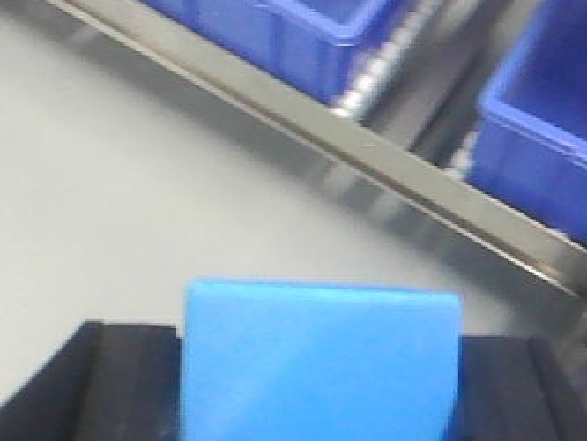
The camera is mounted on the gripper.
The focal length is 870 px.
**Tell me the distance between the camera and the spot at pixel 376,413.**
Roughly 109 millimeters.

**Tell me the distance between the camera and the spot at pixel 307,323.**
Roughly 109 millimeters.

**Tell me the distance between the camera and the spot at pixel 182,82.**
Roughly 1380 millimeters.

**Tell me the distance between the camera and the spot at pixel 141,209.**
Roughly 1230 millimeters.

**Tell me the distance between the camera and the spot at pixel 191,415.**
Roughly 107 millimeters.

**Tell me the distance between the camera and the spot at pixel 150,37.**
Roughly 1363 millimeters.

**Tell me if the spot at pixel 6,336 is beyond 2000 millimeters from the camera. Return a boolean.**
False

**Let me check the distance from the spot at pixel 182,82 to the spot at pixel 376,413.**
Roughly 1308 millimeters.

